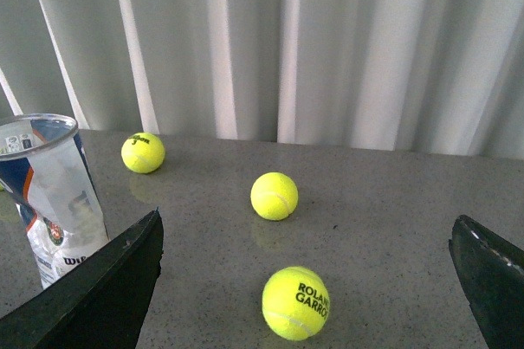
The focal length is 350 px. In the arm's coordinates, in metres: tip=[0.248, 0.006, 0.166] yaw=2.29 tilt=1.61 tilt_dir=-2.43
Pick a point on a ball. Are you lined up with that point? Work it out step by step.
Ball: at (294, 301)
Spot straight below the gripper: below the picture
Gap right in the picture ≈ 0.008 m
Gap up in the picture ≈ 0.130 m
Picture right, in the arm's axes = (cos(yaw), sin(yaw)) = (cos(2.29), sin(2.29)) = (-0.659, 0.752)
Picture up, in the arm's axes = (-sin(yaw), cos(yaw)) = (-0.752, -0.659)
Move = gap right × picture right + gap up × picture up = 0.008 × (-0.659, 0.752) + 0.130 × (-0.752, -0.659) = (-0.103, -0.080) m
Target = tip + move = (0.248, 0.006) + (-0.103, -0.080) = (0.145, -0.074) m
Length of the move = √((-0.103)² + (-0.080)²) = 0.130 m
Lined up (within 0.02 m)? 0.130 ≥ 0.02, so no
